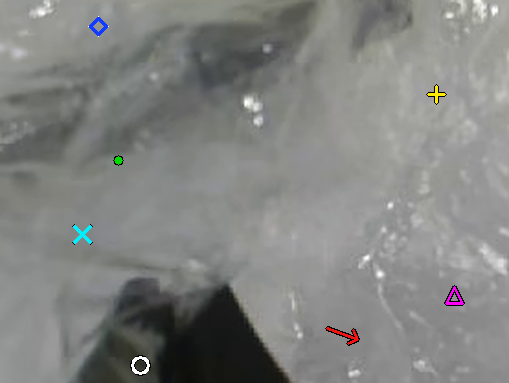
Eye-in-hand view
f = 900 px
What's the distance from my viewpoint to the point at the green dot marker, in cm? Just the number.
14.4

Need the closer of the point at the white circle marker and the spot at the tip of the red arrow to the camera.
point at the white circle marker

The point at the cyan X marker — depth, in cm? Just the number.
14.6

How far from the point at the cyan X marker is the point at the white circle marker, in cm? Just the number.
5.5

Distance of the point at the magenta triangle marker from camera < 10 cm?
no

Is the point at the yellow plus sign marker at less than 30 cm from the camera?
yes

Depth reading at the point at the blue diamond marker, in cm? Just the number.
14.1

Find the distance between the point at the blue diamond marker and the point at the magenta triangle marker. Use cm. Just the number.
7.2

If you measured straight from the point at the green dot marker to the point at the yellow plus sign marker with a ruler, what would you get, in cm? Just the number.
5.3

